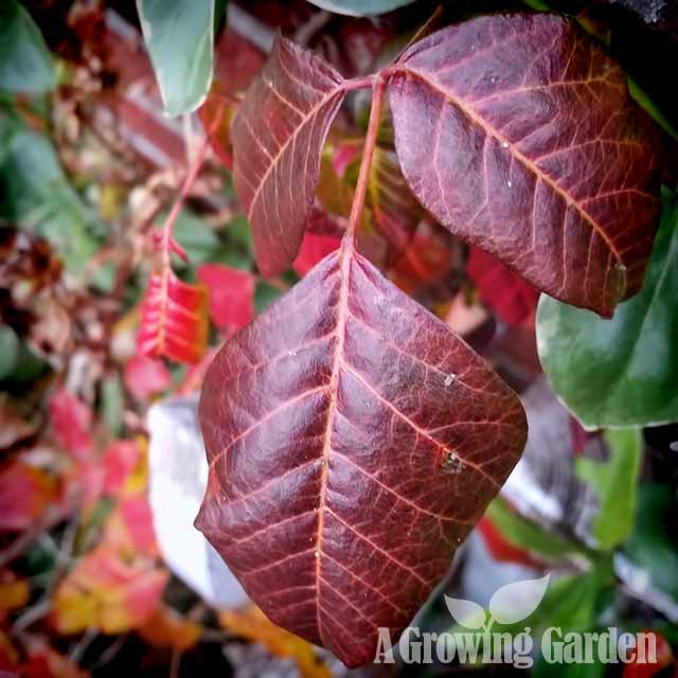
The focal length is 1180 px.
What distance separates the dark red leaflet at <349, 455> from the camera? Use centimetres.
Approximately 22.2 centimetres.

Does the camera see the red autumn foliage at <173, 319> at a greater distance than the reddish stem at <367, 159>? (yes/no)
Yes.

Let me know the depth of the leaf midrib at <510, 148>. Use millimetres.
Approximately 219 millimetres.

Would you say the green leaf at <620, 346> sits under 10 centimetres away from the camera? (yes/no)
No.

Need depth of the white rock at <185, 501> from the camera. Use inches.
Approximately 13.7 inches.

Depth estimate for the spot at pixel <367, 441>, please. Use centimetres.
Approximately 22.1 centimetres.

